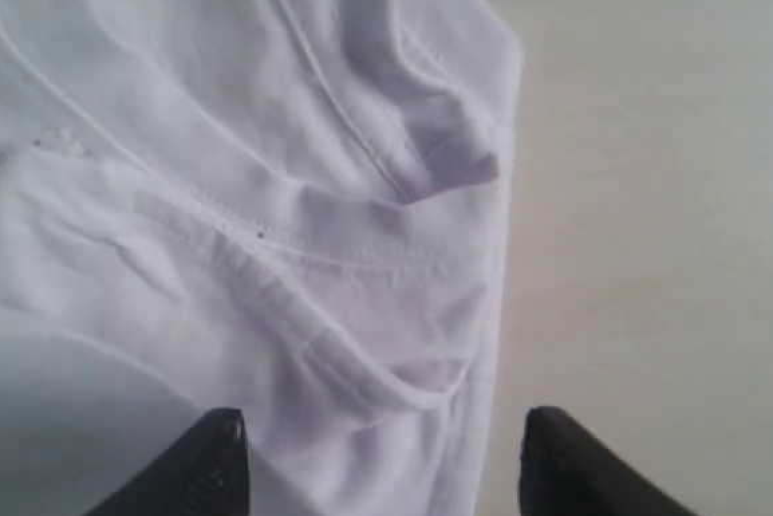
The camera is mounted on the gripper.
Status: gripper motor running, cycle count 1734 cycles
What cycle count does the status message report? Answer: The status message reports 1734 cycles.
how far sideways is the T-shirt located at (288,271) from the tool tip Answer: Should be 24 millimetres to the left.
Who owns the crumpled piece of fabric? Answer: The photo doesn't show who owns the fabric, so I can't tell.
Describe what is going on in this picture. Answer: A pale, crumpled piece of fabric with folds and stitched seams covers the left side of the view, lying on a plain beige surface. Two dark gripper fingertips reach in from the bottom edge.
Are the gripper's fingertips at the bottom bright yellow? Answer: No, the fingertips at the bottom are dark, close to black.
